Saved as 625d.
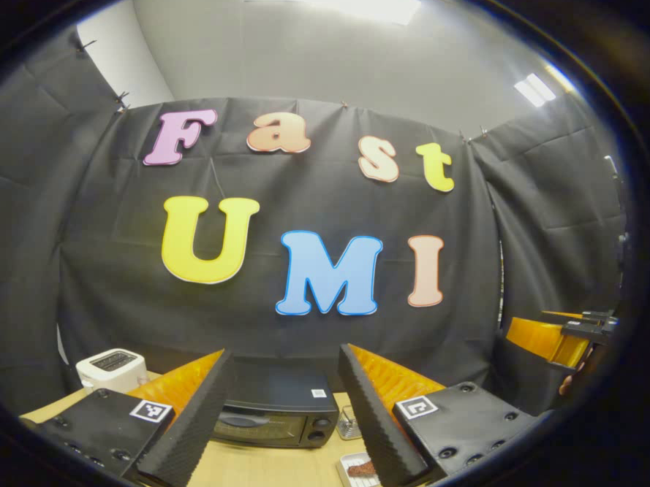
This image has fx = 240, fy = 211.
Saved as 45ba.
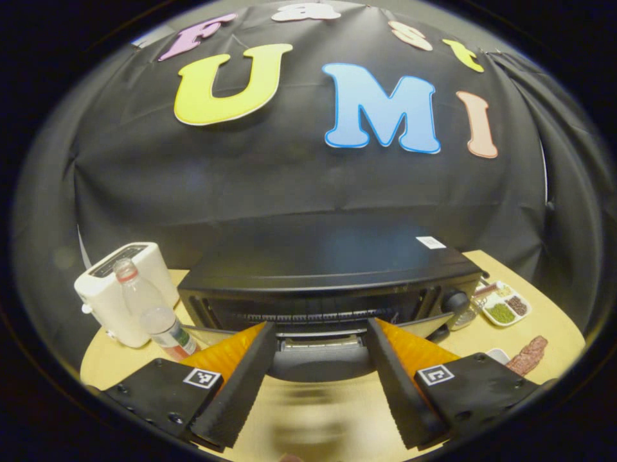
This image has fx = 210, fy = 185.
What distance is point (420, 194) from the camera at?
Roughly 51.8 cm
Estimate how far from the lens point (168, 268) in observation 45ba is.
Roughly 56.7 cm
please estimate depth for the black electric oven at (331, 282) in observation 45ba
Roughly 18.1 cm
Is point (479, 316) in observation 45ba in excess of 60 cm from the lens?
No
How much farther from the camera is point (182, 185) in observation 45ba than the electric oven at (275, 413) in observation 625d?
11.5 cm
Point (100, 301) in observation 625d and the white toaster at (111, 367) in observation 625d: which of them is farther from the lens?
Point (100, 301) in observation 625d
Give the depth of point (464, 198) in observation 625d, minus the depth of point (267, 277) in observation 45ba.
76.9 cm
